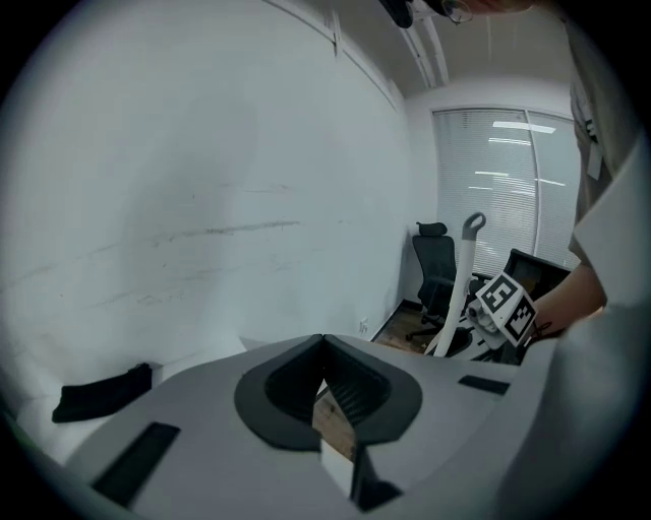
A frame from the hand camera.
From where the camera sits, does the black office chair at [434, 267] lie nearer than point [309, 122]? (Y/N)
Answer: N
Is point [214, 175] or is point [447, 248] the farther one from the camera?
Answer: I think point [447, 248].
which is nearer, point [216, 282] or point [297, 325]
Answer: Point [216, 282] is closer to the camera.
How far is point [402, 154] from me, looking through this camera?
Answer: That's 45.0 in.
I want to know how far point [214, 334] is from the camera.
Answer: Roughly 13.1 in from the viewpoint.
